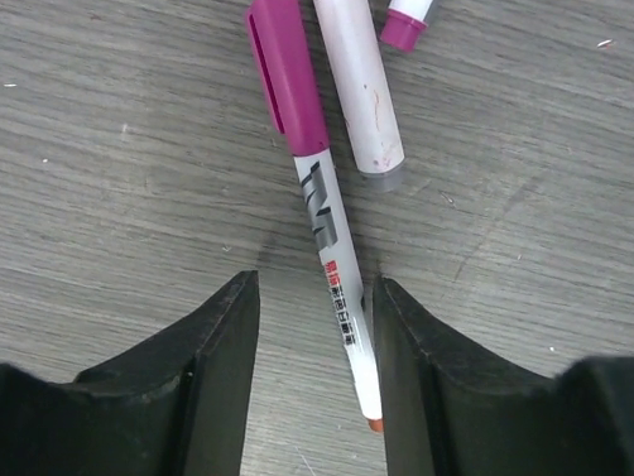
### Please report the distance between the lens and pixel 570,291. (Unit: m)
0.156

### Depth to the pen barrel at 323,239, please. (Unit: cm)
14.1

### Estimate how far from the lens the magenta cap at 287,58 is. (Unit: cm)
12.2

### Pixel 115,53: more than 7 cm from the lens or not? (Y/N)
Y

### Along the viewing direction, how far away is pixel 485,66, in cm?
12.9

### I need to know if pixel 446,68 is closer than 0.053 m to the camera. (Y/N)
N

